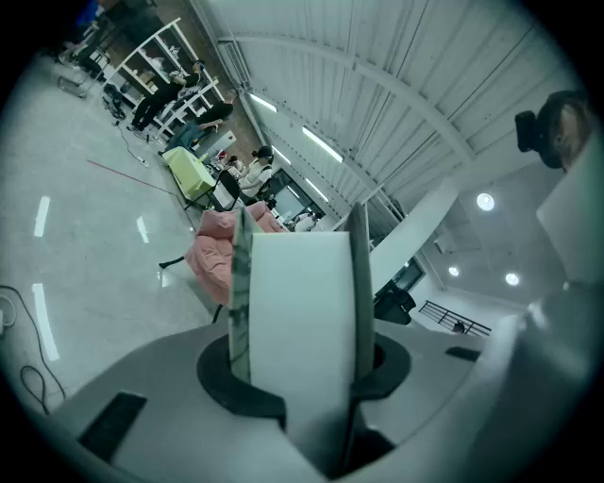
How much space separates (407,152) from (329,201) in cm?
342.7

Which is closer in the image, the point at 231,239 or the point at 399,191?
the point at 231,239

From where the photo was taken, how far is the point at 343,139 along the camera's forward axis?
2.47 metres

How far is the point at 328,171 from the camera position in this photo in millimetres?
4022

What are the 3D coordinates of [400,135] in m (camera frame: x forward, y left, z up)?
(1.458, -1.342, 1.461)

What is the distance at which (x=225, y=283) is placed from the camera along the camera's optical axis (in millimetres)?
740

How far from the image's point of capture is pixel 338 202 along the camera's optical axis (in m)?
4.75

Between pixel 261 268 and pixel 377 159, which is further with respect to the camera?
pixel 377 159

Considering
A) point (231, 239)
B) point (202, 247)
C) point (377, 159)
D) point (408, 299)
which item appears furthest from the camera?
point (377, 159)

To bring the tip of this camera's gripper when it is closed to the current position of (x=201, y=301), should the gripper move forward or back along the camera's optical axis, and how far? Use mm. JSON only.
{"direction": "forward", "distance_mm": 812}

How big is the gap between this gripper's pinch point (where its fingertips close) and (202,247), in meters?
0.88

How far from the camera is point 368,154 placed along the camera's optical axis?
2.26 metres

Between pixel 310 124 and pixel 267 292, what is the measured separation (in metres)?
3.98

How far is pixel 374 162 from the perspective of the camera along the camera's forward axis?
231.3cm

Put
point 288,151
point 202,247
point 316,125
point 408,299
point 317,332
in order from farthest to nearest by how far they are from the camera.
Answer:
point 288,151, point 316,125, point 408,299, point 202,247, point 317,332

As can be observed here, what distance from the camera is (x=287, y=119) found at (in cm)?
328.1

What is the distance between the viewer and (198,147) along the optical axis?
3.46 m

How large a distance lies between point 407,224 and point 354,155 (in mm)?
2159

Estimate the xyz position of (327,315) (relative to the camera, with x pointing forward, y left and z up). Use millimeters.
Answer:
(67, -13, -37)

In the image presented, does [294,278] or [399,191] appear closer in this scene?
[294,278]

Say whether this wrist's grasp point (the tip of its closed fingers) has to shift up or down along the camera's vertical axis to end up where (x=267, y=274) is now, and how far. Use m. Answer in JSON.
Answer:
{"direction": "up", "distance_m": 0.036}

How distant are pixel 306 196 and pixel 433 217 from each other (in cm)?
443.5

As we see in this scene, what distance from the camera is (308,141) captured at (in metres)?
3.55

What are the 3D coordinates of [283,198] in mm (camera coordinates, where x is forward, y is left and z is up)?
(5191, 715, 1615)

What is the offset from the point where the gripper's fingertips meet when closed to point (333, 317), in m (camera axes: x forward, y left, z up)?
(-0.044, -0.008, 0.015)

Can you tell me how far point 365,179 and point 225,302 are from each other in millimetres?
3129
